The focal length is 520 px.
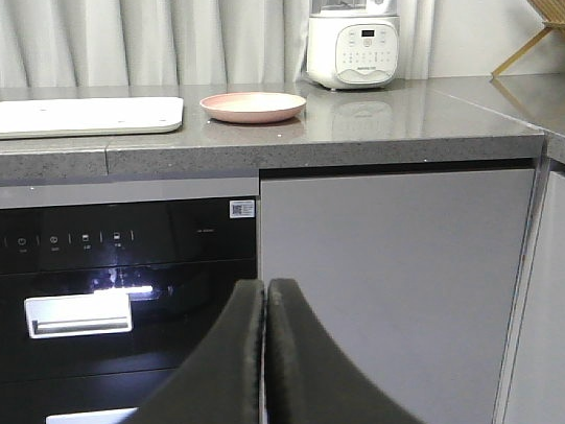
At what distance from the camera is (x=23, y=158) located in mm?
733

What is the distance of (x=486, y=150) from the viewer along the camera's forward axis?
82.5 cm

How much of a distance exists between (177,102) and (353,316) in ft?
1.75

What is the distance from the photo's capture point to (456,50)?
1405 mm

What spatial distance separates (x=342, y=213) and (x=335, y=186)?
0.05 m

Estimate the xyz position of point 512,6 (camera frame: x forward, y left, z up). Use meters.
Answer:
(1.379, -0.607, 0.545)

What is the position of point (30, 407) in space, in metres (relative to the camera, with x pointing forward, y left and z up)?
(0.913, 0.438, -0.340)

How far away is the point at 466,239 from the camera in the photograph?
0.90m

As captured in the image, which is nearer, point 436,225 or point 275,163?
point 275,163

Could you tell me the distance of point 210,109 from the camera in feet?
2.96

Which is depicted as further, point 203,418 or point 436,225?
point 436,225

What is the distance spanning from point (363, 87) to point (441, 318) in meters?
0.55

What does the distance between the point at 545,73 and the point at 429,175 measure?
843mm

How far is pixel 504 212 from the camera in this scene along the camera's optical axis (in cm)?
88.5

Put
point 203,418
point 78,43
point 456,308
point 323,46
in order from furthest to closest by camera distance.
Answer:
point 78,43, point 323,46, point 456,308, point 203,418

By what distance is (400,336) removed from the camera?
95.7cm

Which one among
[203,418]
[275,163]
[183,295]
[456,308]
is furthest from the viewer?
[456,308]

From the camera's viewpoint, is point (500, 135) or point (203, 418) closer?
point (203, 418)

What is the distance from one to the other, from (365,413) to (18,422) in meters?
1.03

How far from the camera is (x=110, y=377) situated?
0.91 meters

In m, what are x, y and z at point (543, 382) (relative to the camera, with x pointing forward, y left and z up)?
(0.908, -0.439, -0.287)

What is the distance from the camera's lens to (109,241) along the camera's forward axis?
2.677ft

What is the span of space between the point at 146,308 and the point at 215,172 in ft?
0.87
